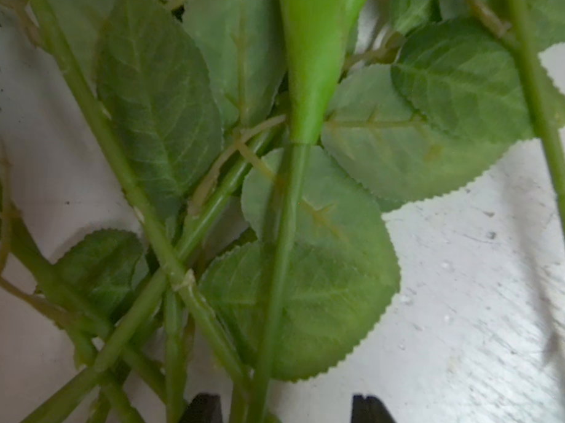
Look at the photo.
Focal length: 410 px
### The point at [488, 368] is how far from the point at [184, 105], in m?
0.116 m

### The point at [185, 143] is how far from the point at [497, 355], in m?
0.111 m

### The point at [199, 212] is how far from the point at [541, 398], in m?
0.115 m

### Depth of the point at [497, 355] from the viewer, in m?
0.130 m

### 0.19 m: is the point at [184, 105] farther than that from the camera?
no

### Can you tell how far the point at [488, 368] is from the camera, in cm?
13.0 cm

